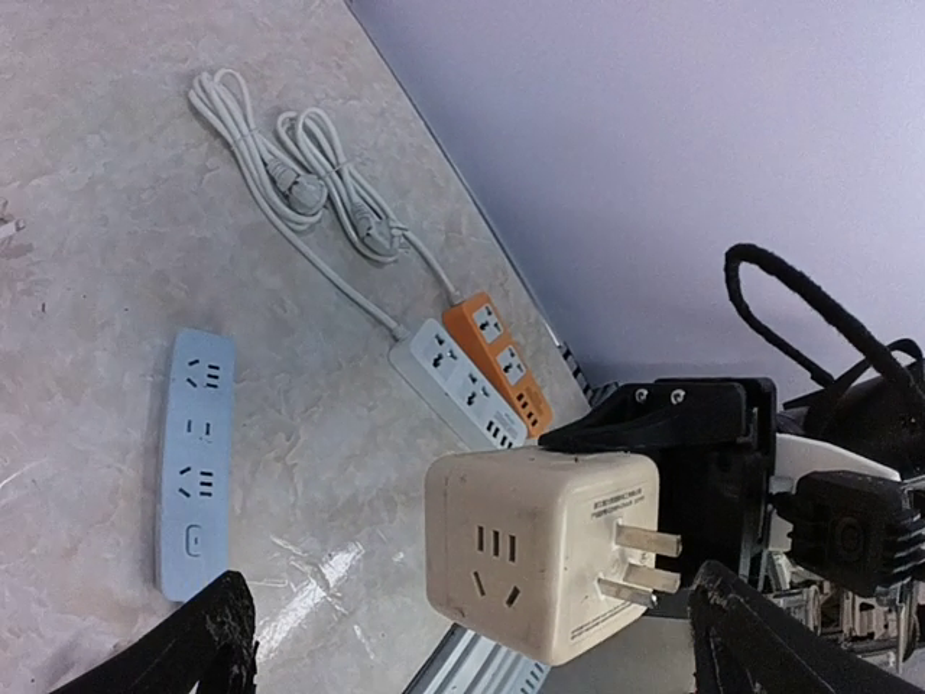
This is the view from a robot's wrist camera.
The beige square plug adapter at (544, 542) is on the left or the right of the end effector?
right

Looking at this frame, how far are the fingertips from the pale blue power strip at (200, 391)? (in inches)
10.5

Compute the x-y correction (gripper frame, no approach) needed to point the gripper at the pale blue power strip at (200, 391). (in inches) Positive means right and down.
(-6.7, 2.7)

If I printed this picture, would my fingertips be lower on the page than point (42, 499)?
yes

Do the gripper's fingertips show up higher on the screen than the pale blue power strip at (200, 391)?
no

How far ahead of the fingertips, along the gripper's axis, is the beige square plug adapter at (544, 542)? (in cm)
2.6

